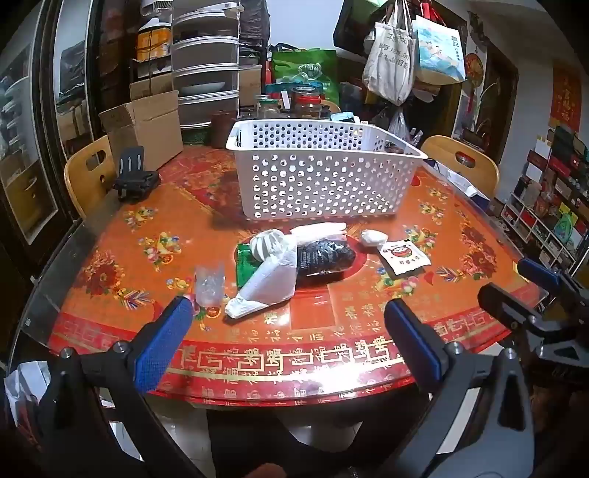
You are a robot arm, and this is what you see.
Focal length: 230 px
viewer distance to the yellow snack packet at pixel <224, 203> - not in frame
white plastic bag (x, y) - <271, 279>
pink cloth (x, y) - no pink cloth in view
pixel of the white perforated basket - <324, 177>
